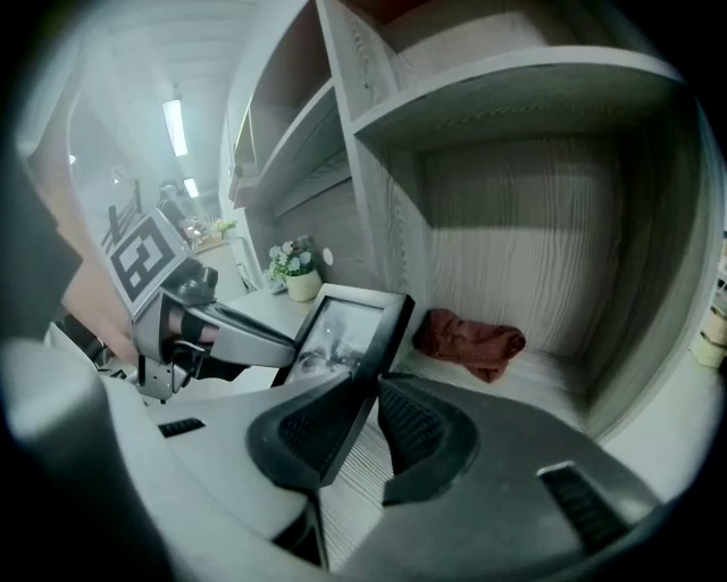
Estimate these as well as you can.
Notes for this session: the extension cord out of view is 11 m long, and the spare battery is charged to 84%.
Input: What distance separates the red cloth at pixel (470, 338) from the camera?
Output: 201 millimetres
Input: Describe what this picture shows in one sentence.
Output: A gripper's black-tipped jaws hold a dark picture frame in front of wooden shelving, with a folded reddish-brown cloth on the shelf, a small potted plant behind and a second gripper touching the frame from the left.
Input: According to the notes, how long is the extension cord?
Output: The extension cord is 11 m long.
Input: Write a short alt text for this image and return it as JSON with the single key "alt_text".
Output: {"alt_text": "Wrist-level view of two grippers handling a picture frame beside a wooden shelf"}
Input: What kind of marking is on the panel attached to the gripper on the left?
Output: A black-and-white square marker pattern
